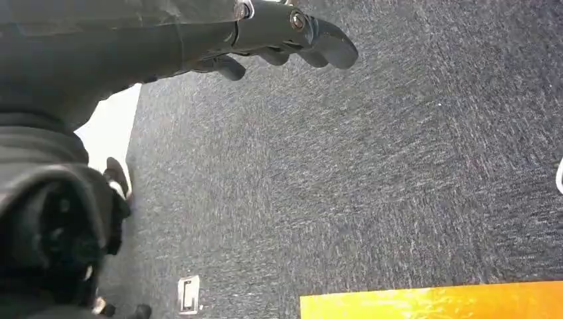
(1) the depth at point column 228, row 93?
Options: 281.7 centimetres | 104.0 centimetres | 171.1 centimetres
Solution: 104.0 centimetres
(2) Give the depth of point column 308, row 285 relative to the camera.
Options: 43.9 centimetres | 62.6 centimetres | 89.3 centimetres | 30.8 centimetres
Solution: 62.6 centimetres
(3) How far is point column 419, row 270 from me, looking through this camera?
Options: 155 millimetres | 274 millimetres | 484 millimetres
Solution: 484 millimetres
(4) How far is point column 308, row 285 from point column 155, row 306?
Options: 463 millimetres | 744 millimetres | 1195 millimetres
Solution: 744 millimetres
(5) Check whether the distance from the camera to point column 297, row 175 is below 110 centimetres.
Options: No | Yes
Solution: Yes
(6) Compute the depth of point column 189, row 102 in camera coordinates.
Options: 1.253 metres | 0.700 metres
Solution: 1.253 metres
